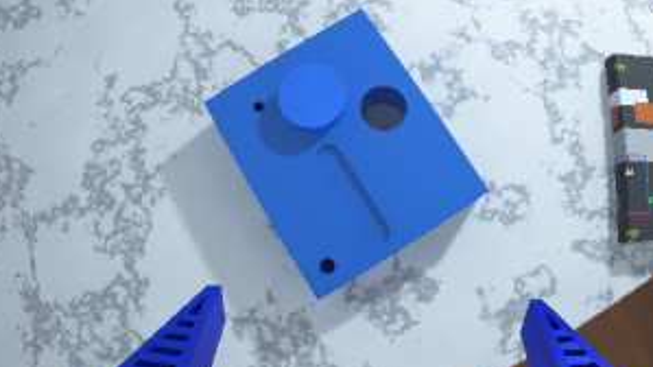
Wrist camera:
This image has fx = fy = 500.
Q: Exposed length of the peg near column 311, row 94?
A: 0.013 m.
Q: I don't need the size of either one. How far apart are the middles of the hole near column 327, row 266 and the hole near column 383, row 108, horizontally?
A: 0.106 m.
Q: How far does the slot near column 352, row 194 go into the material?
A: 0.004 m.
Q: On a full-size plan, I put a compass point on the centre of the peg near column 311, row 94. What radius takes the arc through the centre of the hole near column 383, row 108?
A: 0.045 m.
